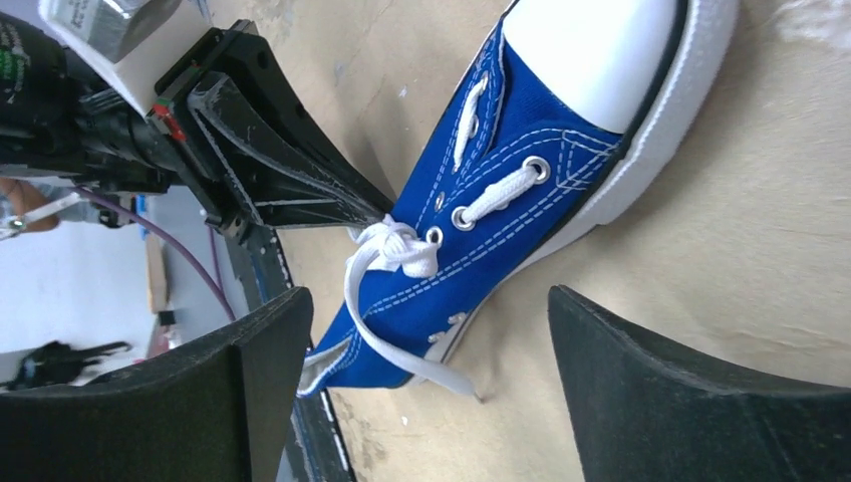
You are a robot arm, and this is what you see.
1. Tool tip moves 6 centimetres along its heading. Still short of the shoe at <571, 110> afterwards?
no
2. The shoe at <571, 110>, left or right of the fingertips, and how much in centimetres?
4.4 centimetres to the right
